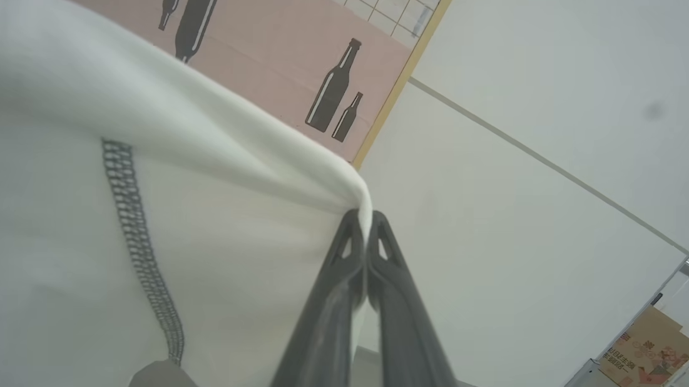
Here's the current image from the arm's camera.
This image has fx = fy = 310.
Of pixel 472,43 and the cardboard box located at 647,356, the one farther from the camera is the cardboard box located at 647,356.
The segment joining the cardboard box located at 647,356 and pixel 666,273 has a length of 25 inches.
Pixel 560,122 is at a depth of 27 inches.
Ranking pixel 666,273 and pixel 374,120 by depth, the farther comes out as pixel 666,273.
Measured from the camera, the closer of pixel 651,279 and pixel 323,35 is pixel 323,35.
